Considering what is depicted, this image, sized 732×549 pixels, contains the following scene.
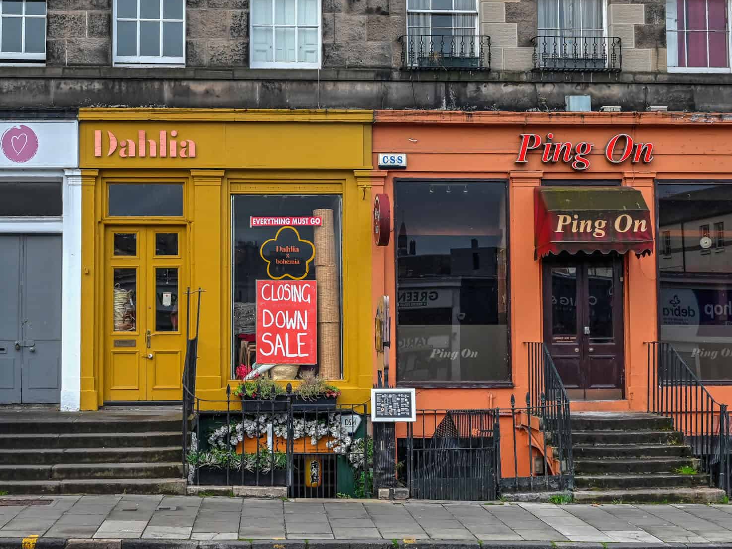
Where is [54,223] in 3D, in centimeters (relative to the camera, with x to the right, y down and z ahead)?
(-466, -77, 1422)

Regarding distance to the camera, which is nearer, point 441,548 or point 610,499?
point 441,548

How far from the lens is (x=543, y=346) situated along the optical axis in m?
14.0

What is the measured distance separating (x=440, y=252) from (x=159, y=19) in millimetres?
5599

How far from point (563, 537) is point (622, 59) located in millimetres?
8026

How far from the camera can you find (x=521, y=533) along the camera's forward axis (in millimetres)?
10453

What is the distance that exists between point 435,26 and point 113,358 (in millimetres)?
7117

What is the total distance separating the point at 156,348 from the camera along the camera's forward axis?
14.3 metres

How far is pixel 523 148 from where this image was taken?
577 inches

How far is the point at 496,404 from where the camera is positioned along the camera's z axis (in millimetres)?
14435

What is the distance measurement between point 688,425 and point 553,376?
2.11 metres

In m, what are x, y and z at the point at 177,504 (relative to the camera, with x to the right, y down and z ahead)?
(-2.34, 2.86, 11.82)

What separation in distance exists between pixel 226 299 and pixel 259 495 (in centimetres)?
315

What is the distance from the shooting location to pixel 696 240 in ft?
49.8

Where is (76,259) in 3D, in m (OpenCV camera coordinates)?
(-4.28, -0.22, 14.03)

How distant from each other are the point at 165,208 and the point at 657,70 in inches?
313

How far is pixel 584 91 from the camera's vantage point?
14.9 m

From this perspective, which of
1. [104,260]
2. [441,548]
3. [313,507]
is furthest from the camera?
[104,260]

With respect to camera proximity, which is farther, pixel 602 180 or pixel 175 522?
pixel 602 180

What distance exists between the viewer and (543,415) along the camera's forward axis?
1360 cm

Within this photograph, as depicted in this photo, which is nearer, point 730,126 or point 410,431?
point 410,431

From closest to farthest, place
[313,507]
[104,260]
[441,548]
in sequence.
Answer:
[441,548], [313,507], [104,260]

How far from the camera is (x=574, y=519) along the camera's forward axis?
37.2 feet
